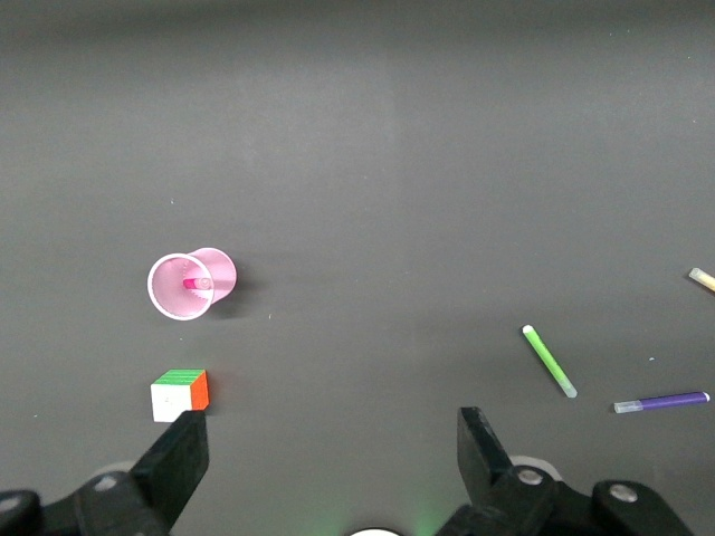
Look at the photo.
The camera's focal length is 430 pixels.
Please tell me the depth of the pink marker as seen from the camera. (in inches) A rough figure will do. Tell me briefly. -> It's roughly 25in from the lens.
Is there a pink cup in view? -> yes
I want to know how far the spot at column 82, row 155 is from the camera. (in inches) A rough figure will do. Tell me briefly. -> Estimated at 25in.
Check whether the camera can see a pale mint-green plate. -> no
Give me the range from the camera to the spot at column 47, row 122. (in inches) A rough figure will do. Tell me briefly. -> About 25in from the camera.
